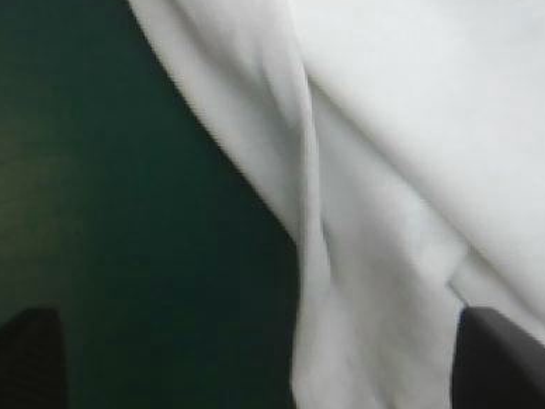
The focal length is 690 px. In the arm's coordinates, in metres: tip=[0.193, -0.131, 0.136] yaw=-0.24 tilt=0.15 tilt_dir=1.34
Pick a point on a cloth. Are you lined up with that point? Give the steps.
Cloth: pixel (451, 68)
Where the gripper would land: (262, 248)
Error right in the picture ≈ 0.047 m
Error up in the picture ≈ 0.045 m
Picture right, in the arm's axes = (cos(yaw), sin(yaw)) = (cos(-0.24), sin(-0.24)) = (0.971, -0.238)
Picture up, in the arm's axes = (-sin(yaw), cos(yaw)) = (0.238, 0.971)
Move = error right × picture right + error up × picture up = 0.047 × (0.971, -0.238) + 0.045 × (0.238, 0.971) = (0.056, 0.033) m
New position = tip + move = (0.193, -0.131) + (0.056, 0.033) = (0.249, -0.098) m
Length of the move = √(0.056² + 0.033²) = 0.065 m
Lined up (within 0.02 m)? 0.065 ≥ 0.02, so no
